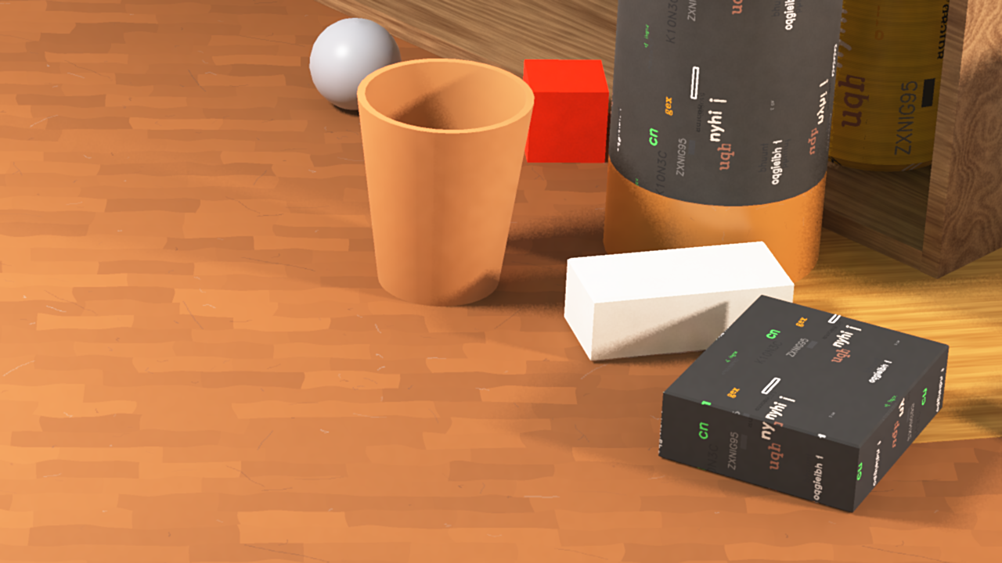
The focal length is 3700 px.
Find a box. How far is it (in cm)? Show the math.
Position in the image: (804, 402)
Opposite edges: (685, 370), (919, 433)
Apparent size = sqrt((919 - 685)**2 + (433 - 370)**2) = 242 px
Physical size ~ 9.1 cm
Depth = focal length * physical size / apparent size = 3700 * 9.1 / 242 = 139.1 cm
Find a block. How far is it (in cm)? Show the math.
Position in the image: (667, 297)
Opposite edges: (565, 311), (793, 291)
Apparent size = sqrt((793 - 565)**2 + (311 - 291)**2) = 229 px
Physical size ~ 8.9 cm
Depth = focal length * physical size / apparent size = 3700 * 8.9 / 229 = 143.8 cm
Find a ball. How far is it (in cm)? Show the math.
Position in the image: (350, 59)
Opposite edges: (320, 93), (380, 26)
Apparent size = sqrt((380 - 320)**2 + (93 - 26)**2) = 90 px
Physical size ~ 3.9 cm
Depth = focal length * physical size / apparent size = 3700 * 3.9 / 90 = 160.3 cm
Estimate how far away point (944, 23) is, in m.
1.53
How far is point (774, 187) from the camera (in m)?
1.45
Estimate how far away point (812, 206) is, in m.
1.48
